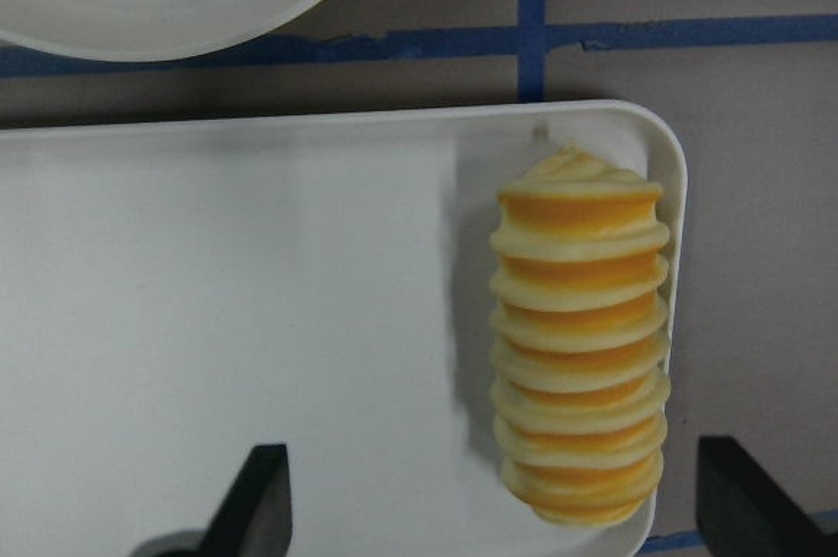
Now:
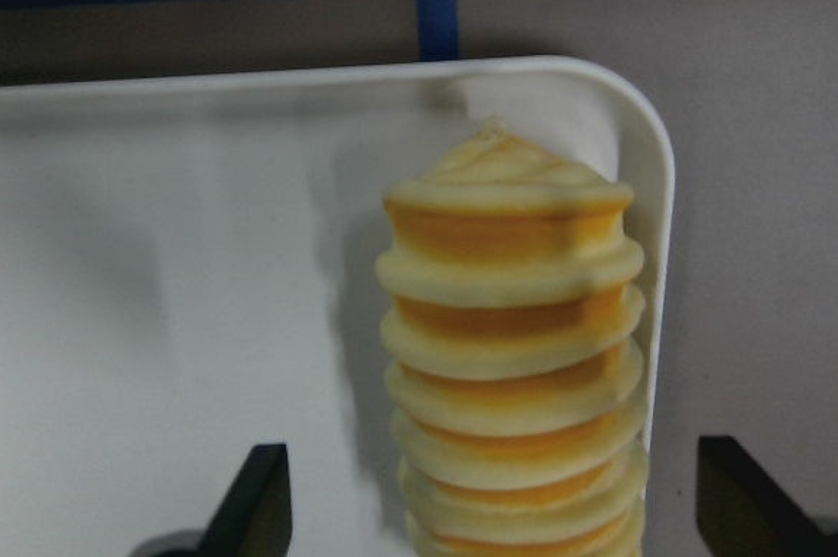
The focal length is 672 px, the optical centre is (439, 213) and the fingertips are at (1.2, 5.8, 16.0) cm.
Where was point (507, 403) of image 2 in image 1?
[583, 329]
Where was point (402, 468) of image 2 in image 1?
[495, 388]
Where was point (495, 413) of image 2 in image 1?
[574, 337]
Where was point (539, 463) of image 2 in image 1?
[602, 373]
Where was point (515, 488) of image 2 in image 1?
[585, 390]
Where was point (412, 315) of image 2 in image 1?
[518, 270]
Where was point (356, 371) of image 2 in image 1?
[459, 325]
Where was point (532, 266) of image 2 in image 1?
[601, 234]
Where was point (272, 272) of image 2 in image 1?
[408, 249]
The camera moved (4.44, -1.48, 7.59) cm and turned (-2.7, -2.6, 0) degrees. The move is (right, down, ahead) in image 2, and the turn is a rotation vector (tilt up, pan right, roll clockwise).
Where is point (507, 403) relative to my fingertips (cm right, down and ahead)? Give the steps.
Match in image 1: (583, 329)
Lens distortion: small
Corrected for the turn = (583, 329) rotated by (2.7, 2.6, 0) degrees = (614, 298)
Disparity in x = 614 - 507 = 107 px
Pixels from centre = 614 - 439 = 175 px
Depth = (focal length × move right - pixels from centre × move ahead) / disparity = (672 × 4.44 - 175 × 7.59) / 107 = (2983.68 - 1328.25) / 107 = 1655.43 / 107 = 15.5 cm
Right of the camera = (x - centre x) × depth / focal length = (507 - 439) × 15.5 / 672 = 1.6 cm
Down from the camera = (y - centre y) × depth / focal length = (403 - 213) × 15.5 / 672 = 4.4 cm
Offset = (right, down, depth) - fingertips = (1.6, 4.4, 15.5) - (1.2, 5.8, 16.0) = (0.4, -1.4, -0.5) cm
Between the fingers? maybe
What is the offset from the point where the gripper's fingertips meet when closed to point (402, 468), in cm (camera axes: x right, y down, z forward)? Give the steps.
Match in image 1: (495, 388)
Lens distortion: small
Corrected for the turn = (495, 388) rotated by (2.7, 2.6, 0) degrees = (525, 355)
Disparity in x = 525 - 402 = 123 px
Pixels from centre = 525 - 439 = 86 px
Depth = (focal length × move right - pixels from centre × move ahead) / disparity = (672 × 4.44 - 86 × 7.59) / 123 = (2983.68 - 652.74) / 123 = 2330.94 / 123 = 19.0 cm
Right of the camera = (x - centre x) × depth / focal length = (402 - 439) × 19.0 / 672 = -1.0 cm
Down from the camera = (y - centre y) × depth / focal length = (468 - 213) × 19.0 / 672 = 7.2 cm
Offset = (right, down, depth) - fingertips = (-1.0, 7.2, 19.0) - (1.2, 5.8, 16.0) = (-2.2, 1.4, 3.0) cm
Between the fingers? no
